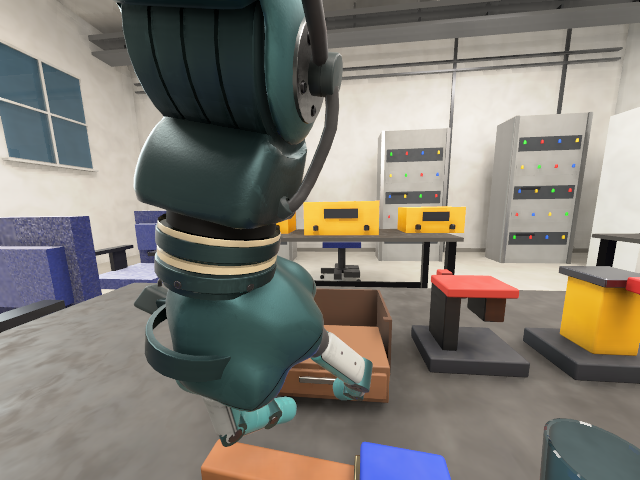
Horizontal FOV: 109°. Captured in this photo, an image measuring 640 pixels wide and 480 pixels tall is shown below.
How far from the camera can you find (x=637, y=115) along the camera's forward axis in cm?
273.3

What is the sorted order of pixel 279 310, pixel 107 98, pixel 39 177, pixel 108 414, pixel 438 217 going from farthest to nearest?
pixel 107 98, pixel 39 177, pixel 438 217, pixel 108 414, pixel 279 310

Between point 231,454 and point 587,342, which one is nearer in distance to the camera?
point 231,454

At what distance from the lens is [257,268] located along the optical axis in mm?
110

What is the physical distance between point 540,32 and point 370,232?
5226 mm

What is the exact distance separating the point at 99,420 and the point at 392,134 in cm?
414.8

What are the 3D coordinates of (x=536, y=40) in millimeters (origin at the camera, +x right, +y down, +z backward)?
(3706, -3415, -3965)

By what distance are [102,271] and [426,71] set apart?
20.931 ft

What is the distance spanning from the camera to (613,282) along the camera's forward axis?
1.051 ft

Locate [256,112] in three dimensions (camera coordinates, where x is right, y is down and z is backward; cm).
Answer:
(-2.3, -4.6, -8.3)

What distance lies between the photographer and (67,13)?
3.65 metres

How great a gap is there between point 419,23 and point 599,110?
140.26 inches

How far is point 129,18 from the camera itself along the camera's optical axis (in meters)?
0.08

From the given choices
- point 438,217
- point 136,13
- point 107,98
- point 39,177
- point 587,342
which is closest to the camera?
point 136,13

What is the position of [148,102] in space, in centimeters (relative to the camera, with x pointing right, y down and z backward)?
(-354.0, -283.8, -478.2)

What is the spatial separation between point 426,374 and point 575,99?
20.509ft

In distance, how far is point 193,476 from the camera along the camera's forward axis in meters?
0.22

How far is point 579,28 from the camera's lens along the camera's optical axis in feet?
12.73

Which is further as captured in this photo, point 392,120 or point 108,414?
point 392,120

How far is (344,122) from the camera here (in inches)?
175.85

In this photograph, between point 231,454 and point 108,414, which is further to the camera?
point 108,414

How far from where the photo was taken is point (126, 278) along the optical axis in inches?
58.27

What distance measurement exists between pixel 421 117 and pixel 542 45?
221.3cm
